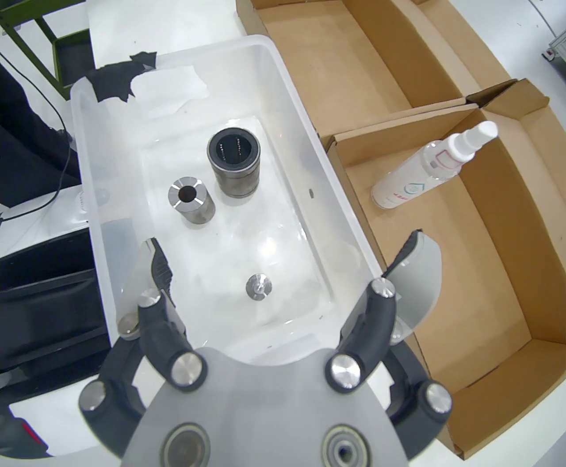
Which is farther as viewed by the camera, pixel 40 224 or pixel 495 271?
pixel 40 224

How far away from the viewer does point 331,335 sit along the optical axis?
0.792 feet

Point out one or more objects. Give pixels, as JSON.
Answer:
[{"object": "linear bearing", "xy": [234, 161]}]

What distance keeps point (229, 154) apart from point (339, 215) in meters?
0.139

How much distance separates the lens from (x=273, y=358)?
0.230 m

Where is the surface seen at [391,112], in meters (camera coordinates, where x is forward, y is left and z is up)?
(0.307, -0.179, 0.174)

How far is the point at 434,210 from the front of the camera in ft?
0.907

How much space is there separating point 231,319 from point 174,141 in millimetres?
239

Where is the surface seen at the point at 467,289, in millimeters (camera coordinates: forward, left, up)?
(256, -251, -80)

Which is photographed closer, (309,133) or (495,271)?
(309,133)

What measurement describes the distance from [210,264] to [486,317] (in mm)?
358

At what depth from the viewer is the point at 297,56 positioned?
323mm

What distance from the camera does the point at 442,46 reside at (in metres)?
0.363

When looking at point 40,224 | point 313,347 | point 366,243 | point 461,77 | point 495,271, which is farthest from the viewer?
point 40,224

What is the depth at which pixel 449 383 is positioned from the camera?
0.761 ft

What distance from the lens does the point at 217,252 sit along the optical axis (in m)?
0.253

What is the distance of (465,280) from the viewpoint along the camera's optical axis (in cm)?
25.8

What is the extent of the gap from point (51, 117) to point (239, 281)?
1.373m
